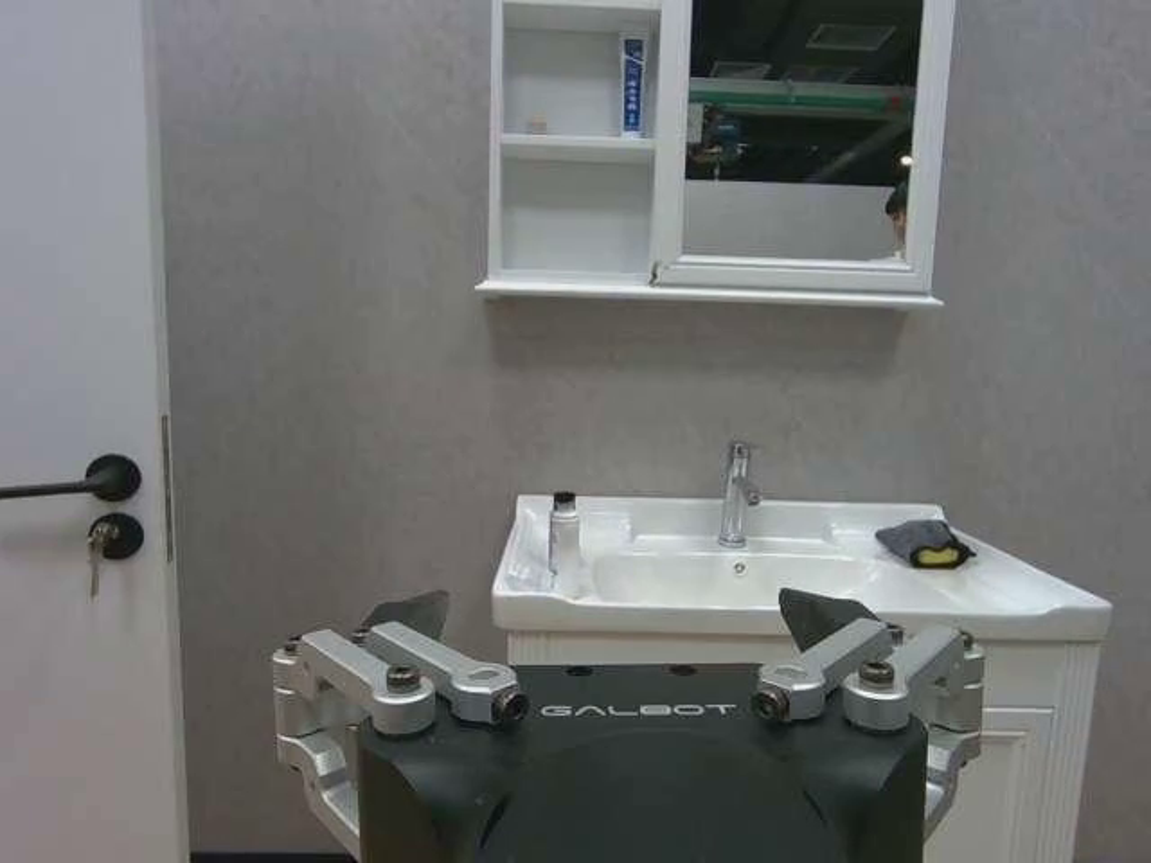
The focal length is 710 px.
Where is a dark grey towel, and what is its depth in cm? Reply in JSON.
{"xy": [912, 538], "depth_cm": 118.0}
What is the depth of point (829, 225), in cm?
119.9
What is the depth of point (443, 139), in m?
1.249
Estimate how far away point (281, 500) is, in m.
1.328
